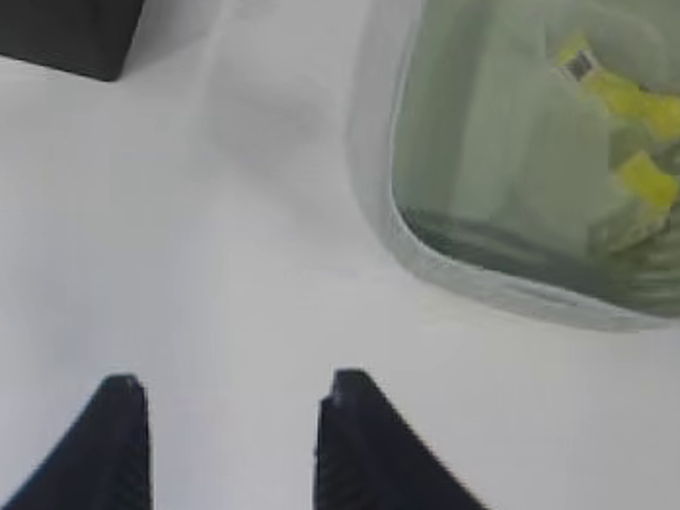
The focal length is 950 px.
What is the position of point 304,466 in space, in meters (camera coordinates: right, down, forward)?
(-0.017, 0.097, 0.446)

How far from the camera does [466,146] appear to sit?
19.17 inches

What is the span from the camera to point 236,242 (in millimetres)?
468

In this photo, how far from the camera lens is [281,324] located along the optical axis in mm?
461

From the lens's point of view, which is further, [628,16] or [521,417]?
[628,16]

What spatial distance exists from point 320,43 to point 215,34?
0.183 feet

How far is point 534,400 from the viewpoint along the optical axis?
1.520ft

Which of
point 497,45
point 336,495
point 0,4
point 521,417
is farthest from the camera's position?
point 497,45

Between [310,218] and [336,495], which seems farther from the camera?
[310,218]

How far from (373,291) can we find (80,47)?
18.4cm

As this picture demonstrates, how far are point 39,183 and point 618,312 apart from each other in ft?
0.901

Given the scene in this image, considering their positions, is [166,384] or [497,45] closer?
[166,384]

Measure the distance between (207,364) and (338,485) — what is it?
355mm

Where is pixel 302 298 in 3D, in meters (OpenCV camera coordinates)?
(-0.018, 0.021, 0.464)

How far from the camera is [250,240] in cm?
46.9

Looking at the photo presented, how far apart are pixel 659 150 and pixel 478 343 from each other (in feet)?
0.403

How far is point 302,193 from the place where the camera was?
0.478m

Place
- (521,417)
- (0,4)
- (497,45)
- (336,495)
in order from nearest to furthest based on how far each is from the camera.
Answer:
1. (336,495)
2. (0,4)
3. (521,417)
4. (497,45)

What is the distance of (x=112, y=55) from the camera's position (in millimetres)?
458

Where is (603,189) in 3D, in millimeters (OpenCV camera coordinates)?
(127, -32, 484)

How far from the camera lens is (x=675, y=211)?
0.460 metres

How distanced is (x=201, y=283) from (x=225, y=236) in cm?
2.6

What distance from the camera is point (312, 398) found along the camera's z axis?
1.488 feet
